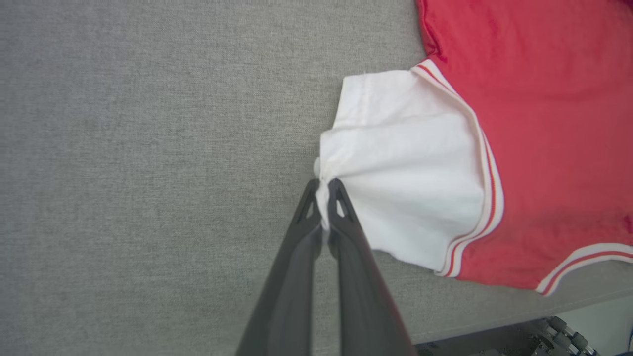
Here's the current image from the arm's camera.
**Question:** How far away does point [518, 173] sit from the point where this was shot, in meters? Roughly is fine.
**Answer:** 0.18

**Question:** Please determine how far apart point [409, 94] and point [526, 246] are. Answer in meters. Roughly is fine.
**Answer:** 0.15

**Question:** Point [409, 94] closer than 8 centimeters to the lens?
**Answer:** No.

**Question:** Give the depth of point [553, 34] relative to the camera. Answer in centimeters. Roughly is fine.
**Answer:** 21

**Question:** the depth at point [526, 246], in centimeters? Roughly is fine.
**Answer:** 18

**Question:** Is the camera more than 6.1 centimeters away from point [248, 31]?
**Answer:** Yes.

